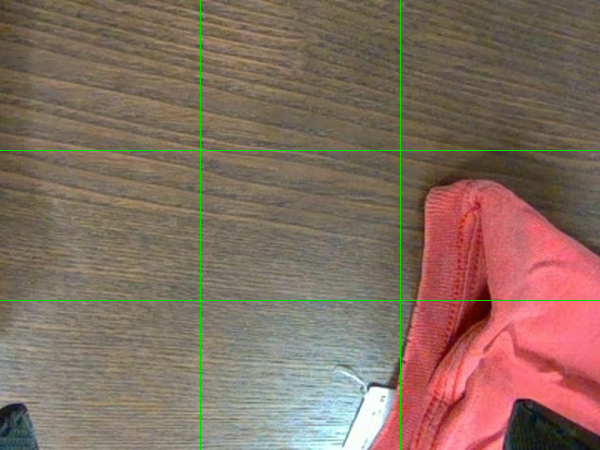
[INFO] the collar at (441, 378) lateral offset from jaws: right 0.067 m
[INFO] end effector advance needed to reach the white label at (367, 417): 0.082 m
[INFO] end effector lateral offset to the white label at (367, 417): right 0.039 m
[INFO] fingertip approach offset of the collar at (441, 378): 0.083 m
